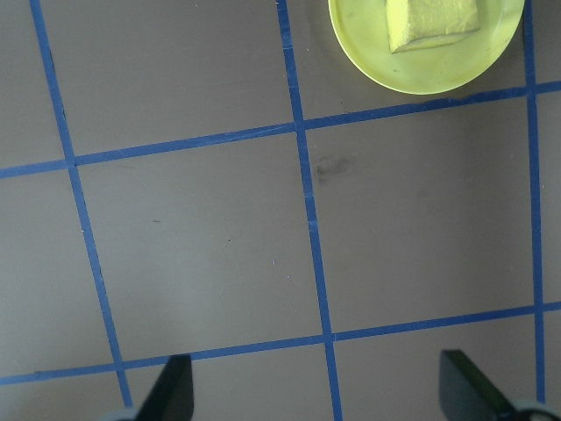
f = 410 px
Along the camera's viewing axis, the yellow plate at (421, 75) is forty-one centimetres out.
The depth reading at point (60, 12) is forty centimetres.
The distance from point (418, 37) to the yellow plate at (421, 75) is six centimetres.
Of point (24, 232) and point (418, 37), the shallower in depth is point (418, 37).
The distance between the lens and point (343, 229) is forty-four centimetres.
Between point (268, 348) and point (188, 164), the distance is twenty-three centimetres.
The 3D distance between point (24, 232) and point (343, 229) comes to thirty-five centimetres.
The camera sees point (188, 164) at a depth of forty-three centimetres.
